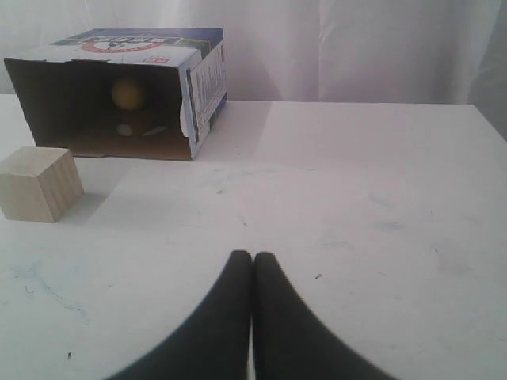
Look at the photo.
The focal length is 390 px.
If the gripper moves 4 inches in the direction it points, is it still short of the cube, or not?
yes
How far is the cube displaced sideways from the gripper fingers? Answer in inches.
left: 8.5
